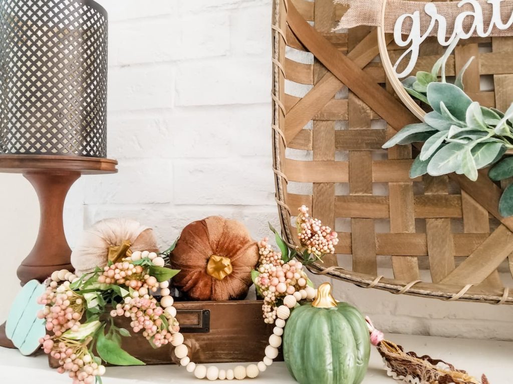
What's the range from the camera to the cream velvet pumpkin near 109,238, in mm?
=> 745 mm
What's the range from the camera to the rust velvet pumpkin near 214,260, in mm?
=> 723 mm
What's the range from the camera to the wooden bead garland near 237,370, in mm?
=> 671 mm
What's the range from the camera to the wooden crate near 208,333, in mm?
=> 704 mm
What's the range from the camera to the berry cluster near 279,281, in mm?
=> 682 mm
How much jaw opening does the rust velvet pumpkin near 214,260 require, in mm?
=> 107 mm
